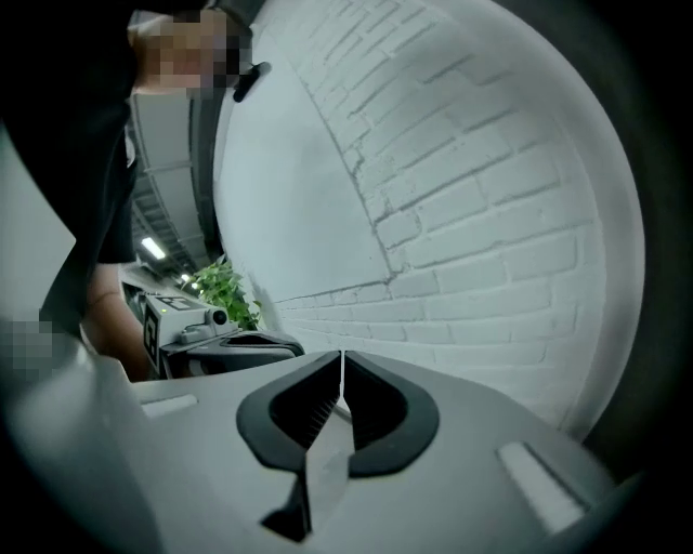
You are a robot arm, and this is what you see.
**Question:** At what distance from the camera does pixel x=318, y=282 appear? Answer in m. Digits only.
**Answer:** 0.595

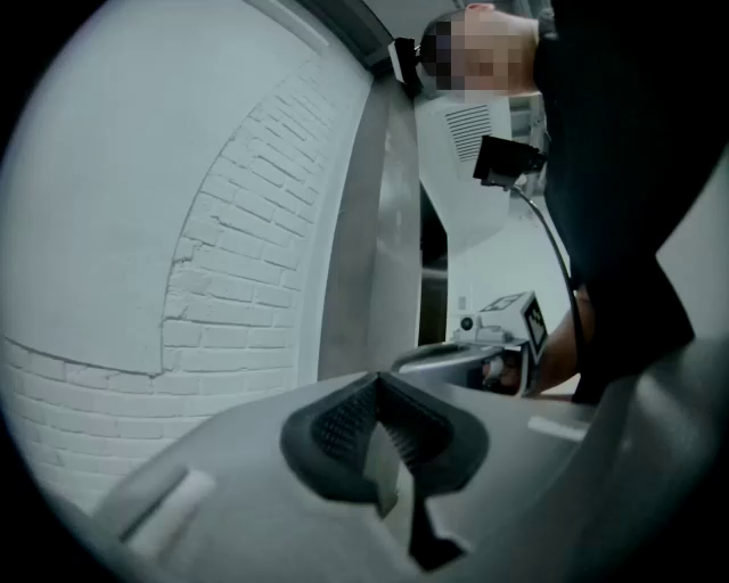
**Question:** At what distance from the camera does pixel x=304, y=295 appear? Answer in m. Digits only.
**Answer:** 0.564

